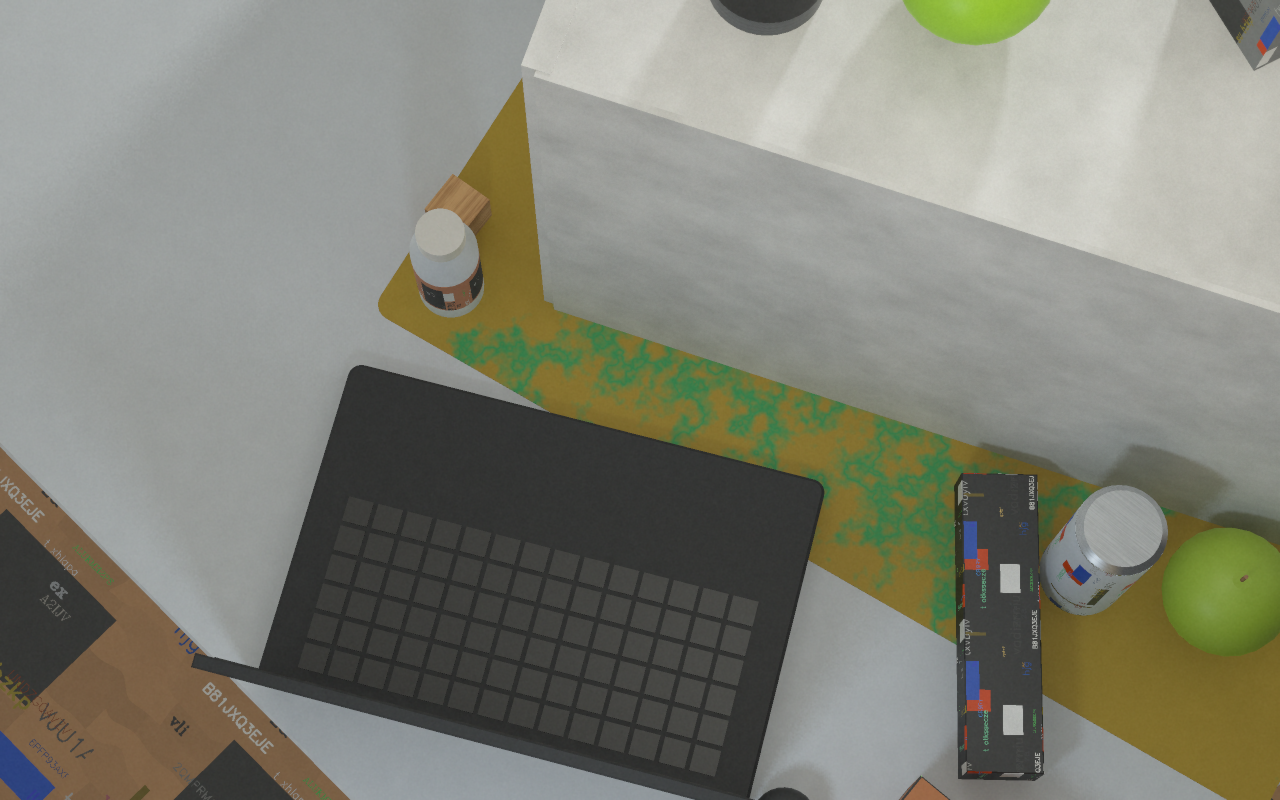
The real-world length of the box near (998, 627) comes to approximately 0.2 m.
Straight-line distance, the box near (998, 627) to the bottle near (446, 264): 0.4 m.
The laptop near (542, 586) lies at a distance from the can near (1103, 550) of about 0.3 m.
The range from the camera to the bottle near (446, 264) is 1.5 m.
